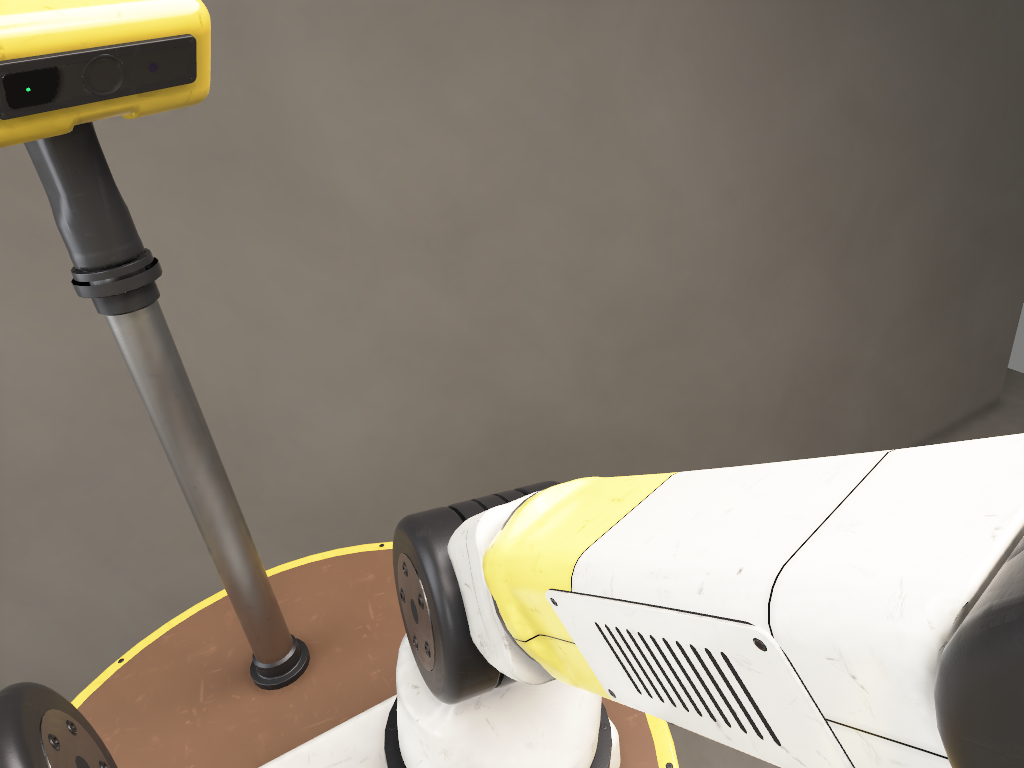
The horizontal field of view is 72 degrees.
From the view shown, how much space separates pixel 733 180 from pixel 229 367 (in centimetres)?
104.8

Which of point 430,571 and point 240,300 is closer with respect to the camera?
point 430,571

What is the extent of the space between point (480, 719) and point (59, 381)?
854 mm

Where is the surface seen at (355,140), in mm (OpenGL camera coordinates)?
(-237, 369, -1071)

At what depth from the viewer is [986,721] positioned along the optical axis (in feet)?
0.409

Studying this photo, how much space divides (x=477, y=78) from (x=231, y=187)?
0.418m

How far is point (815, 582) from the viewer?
0.169m

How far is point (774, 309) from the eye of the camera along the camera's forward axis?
5.519ft

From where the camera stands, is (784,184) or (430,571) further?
(784,184)

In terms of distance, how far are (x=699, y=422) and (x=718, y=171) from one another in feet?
1.937

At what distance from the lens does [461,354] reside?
1.307 m

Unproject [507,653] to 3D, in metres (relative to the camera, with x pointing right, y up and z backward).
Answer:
(-0.002, -0.132, -0.347)

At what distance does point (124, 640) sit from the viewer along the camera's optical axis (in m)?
1.198

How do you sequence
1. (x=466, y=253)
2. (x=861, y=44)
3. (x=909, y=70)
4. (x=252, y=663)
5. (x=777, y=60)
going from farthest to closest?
(x=909, y=70) > (x=861, y=44) > (x=777, y=60) > (x=466, y=253) > (x=252, y=663)

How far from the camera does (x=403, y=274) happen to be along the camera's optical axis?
119.1 centimetres

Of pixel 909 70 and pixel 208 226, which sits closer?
pixel 208 226

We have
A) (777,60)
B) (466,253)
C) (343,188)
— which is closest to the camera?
(343,188)

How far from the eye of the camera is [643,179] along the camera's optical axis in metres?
1.355

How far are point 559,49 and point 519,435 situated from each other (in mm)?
718

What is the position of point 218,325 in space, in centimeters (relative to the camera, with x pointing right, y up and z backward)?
(-44.7, 8.9, -107.7)

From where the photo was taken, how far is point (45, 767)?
34.5cm

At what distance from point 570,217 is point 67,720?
3.603ft

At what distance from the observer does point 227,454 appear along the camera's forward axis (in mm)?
1162
